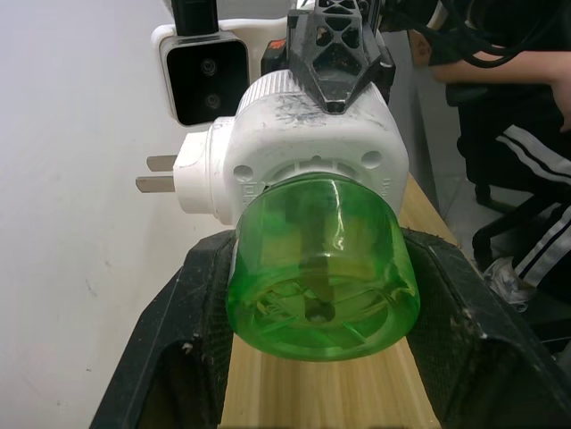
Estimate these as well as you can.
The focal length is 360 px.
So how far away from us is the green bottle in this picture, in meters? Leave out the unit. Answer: 0.071
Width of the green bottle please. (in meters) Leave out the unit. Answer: 0.038
